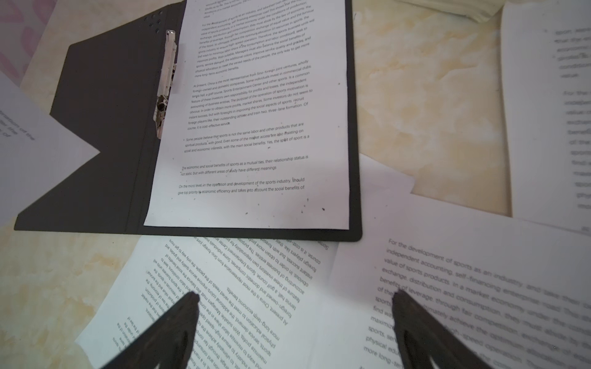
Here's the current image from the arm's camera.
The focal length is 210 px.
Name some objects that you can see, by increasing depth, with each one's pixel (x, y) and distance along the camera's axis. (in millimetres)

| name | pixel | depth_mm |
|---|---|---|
| beige object | [430, 111] | 162 |
| black clipboard folder | [106, 93] | 305 |

